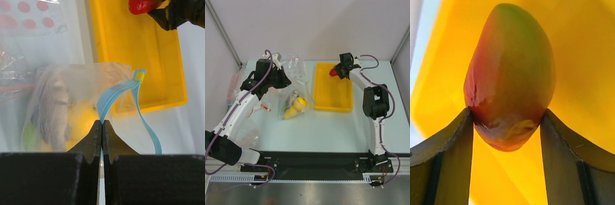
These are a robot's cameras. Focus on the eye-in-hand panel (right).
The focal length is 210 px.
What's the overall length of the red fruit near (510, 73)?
I'd put the red fruit near (510, 73) at 83 mm.
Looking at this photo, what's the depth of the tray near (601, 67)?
Somewhere near 179 mm.
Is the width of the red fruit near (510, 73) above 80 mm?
No
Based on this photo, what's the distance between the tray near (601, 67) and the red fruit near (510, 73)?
Close to 105 mm.
